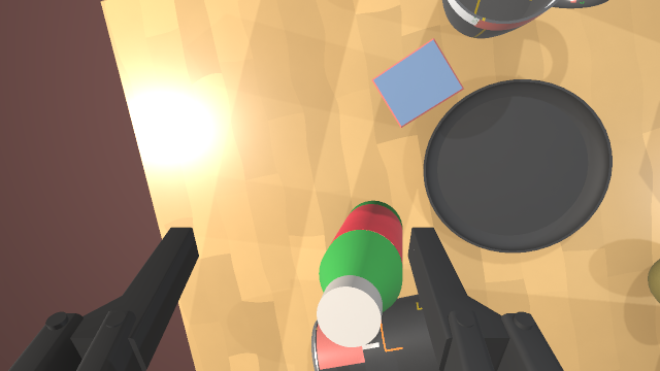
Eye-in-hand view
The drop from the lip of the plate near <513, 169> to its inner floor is 0.4 inches.
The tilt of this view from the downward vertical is 14 degrees.
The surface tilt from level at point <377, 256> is 69 degrees.
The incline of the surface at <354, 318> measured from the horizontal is 0 degrees.
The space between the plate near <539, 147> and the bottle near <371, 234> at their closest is 1.1 inches.
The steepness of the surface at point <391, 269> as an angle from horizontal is 69 degrees.
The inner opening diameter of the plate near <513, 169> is 5.0 inches.
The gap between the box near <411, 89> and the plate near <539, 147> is 0.3 inches.
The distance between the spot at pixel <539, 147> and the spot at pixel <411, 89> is 5.7 inches.
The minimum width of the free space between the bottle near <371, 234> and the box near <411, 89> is 2.5 inches.
